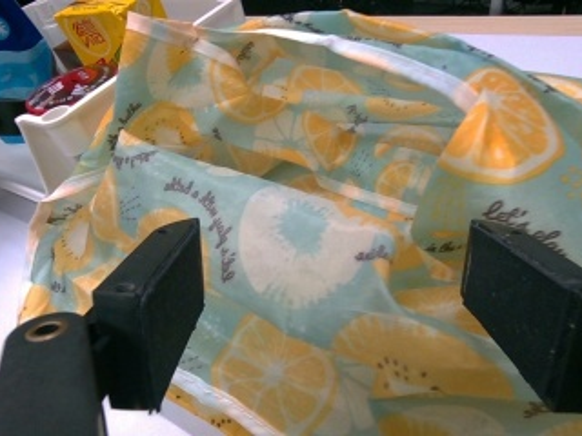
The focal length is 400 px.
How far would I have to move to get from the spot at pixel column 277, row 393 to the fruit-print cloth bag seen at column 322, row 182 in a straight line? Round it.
5 in.
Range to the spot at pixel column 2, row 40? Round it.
12 in.
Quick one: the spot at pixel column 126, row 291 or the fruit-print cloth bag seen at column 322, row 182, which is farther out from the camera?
The fruit-print cloth bag seen at column 322, row 182.
